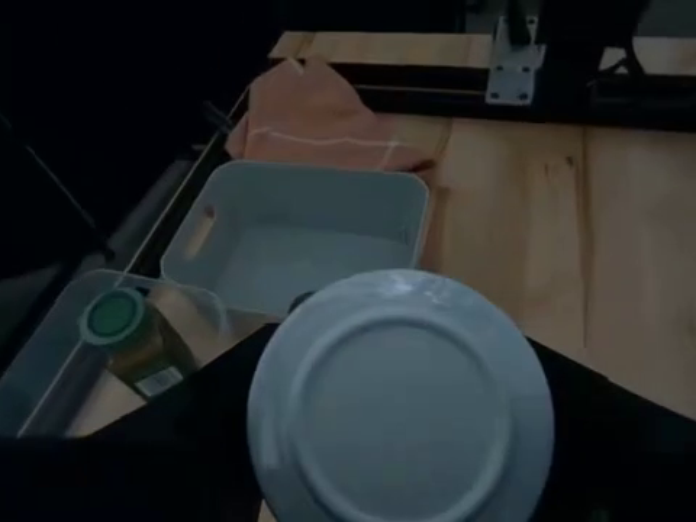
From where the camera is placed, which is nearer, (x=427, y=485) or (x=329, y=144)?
(x=427, y=485)

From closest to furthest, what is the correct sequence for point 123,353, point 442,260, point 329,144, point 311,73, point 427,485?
point 427,485 → point 123,353 → point 442,260 → point 329,144 → point 311,73

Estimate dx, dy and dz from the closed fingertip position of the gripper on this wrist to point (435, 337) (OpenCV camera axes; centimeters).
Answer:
(0.4, -0.9, -4.2)

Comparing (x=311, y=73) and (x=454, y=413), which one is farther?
(x=311, y=73)

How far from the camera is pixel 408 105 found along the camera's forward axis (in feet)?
1.833

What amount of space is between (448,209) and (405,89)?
0.202 metres

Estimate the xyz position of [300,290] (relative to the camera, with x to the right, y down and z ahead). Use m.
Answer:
(-0.043, 0.027, 0.424)

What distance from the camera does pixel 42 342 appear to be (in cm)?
34.3

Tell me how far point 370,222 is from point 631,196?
0.822ft

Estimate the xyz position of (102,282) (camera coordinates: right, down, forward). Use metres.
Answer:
(-0.196, 0.017, 0.368)

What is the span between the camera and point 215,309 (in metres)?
0.364

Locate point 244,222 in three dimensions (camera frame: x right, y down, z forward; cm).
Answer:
(-10.3, -3.8, 46.6)

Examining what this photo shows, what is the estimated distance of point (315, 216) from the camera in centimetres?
45.6

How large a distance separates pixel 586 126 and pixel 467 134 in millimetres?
126

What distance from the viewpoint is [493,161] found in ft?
1.640

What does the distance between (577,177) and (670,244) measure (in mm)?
105

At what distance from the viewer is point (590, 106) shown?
1.650ft

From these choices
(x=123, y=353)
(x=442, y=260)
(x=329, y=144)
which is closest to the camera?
(x=123, y=353)

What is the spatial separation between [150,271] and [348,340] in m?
0.426

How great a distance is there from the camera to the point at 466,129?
1.759ft

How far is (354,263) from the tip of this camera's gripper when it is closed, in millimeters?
327

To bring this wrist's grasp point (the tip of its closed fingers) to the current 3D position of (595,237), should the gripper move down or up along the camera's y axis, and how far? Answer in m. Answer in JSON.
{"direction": "up", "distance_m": 0.042}

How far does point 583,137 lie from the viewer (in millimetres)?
505

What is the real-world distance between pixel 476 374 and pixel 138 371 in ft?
0.995

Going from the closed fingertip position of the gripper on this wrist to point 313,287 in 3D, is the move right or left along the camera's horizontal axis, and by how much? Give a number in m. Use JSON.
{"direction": "left", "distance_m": 0.039}

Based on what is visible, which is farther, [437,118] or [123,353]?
[437,118]

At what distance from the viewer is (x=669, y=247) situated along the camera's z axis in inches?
16.16
